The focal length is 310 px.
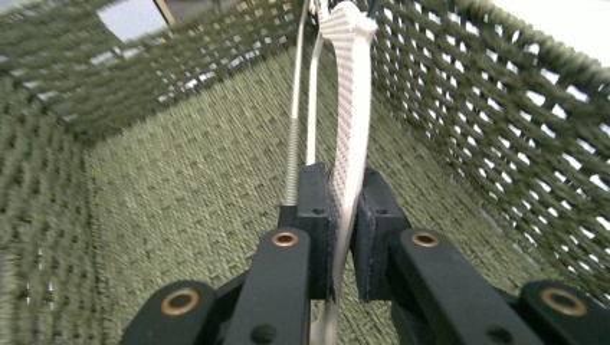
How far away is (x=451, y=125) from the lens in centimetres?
19.2

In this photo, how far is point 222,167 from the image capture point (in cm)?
25.3

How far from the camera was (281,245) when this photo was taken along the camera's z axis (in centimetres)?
6.9

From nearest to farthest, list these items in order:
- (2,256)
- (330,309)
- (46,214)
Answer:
(330,309), (2,256), (46,214)

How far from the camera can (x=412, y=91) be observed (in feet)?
0.69

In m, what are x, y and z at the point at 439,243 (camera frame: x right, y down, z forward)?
(0.030, 0.016, 0.069)

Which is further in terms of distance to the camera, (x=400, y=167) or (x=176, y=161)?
(x=176, y=161)

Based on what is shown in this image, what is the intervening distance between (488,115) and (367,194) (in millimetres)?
112

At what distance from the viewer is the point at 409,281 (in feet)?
0.21

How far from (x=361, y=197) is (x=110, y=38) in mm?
254

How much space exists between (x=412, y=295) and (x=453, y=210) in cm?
15.3

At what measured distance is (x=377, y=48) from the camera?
0.736 feet

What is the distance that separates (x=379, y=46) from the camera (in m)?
0.22

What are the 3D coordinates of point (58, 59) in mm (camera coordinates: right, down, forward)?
(-189, -87, 237)

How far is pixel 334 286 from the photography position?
8.7 cm

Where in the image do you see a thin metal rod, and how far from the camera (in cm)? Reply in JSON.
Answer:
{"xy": [292, 135], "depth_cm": 25.3}

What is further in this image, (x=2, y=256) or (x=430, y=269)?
(x=2, y=256)

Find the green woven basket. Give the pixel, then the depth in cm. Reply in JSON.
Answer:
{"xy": [143, 187], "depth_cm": 25.7}

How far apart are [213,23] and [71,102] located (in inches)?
5.46
